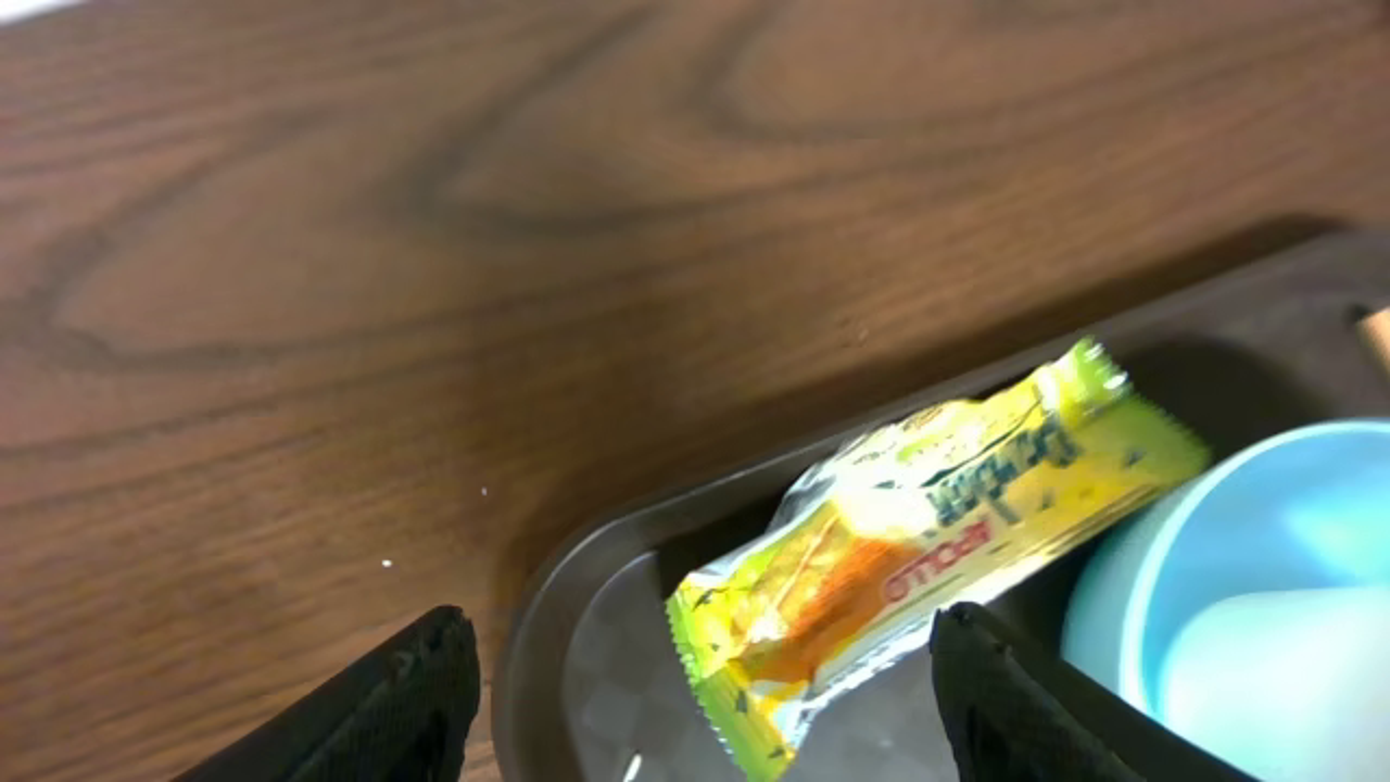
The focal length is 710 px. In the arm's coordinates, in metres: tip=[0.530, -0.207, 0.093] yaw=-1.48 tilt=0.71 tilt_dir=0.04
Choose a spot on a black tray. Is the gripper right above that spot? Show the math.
Black tray: pixel (1243, 350)
Spot straight below the gripper: (679, 612)
Gap right in the image ≈ 0.164 m
Gap up in the image ≈ 0.073 m
Image right, in the arm's axes = (cos(yaw), sin(yaw)) = (cos(-1.48), sin(-1.48)) = (0.091, -0.996)
Image up, in the arm's axes = (-sin(yaw), cos(yaw)) = (0.996, 0.091)
Move = gap right · image right + gap up · image up = 0.164 · (0.091, -0.996) + 0.073 · (0.996, 0.091) = (0.088, -0.157) m
Target = tip + move = (0.530, -0.207) + (0.088, -0.157) = (0.618, -0.364) m
Length of the move = √(0.088² + (-0.157)²) = 0.180 m
Lined up (within 0.02 m)? 0.180 ≥ 0.02, so no
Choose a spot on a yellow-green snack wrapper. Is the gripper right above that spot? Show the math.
Yellow-green snack wrapper: pixel (971, 489)
Spot straight below the gripper: (679, 612)
Gap right in the image ≈ 0.075 m
Gap up in the image ≈ 0.030 m
Image right, in the arm's axes = (cos(yaw), sin(yaw)) = (cos(-1.48), sin(-1.48)) = (0.091, -0.996)
Image up, in the arm's axes = (-sin(yaw), cos(yaw)) = (0.996, 0.091)
Move = gap right · image right + gap up · image up = 0.075 · (0.091, -0.996) + 0.030 · (0.996, 0.091) = (0.037, -0.072) m
Target = tip + move = (0.530, -0.207) + (0.037, -0.072) = (0.567, -0.279) m
Length of the move = √(0.037² + (-0.072)²) = 0.081 m
Lined up (within 0.02 m)? 0.081 ≥ 0.02, so no
